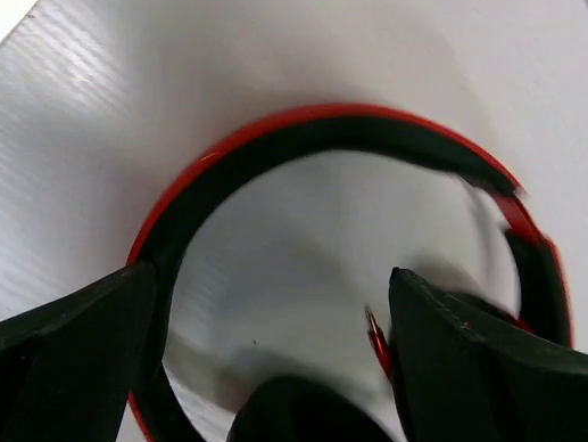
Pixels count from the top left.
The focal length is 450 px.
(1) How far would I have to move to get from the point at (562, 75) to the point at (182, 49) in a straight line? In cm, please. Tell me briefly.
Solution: Measured in 3D, the distance from the point at (562, 75) to the point at (182, 49) is 17.5 centimetres.
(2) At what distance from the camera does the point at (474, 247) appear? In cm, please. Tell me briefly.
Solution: The depth of the point at (474, 247) is 23.0 centimetres.
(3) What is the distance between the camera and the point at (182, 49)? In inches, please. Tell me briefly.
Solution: The point at (182, 49) sits 6.3 inches from the camera.
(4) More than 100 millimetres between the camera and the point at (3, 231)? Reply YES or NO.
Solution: YES.
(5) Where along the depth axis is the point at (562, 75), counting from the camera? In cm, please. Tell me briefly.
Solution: In camera coordinates, the point at (562, 75) has a depth of 21.1 centimetres.
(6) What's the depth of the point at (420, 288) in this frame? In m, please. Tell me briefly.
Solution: From the viewpoint of this photo, the point at (420, 288) is 0.115 metres away.
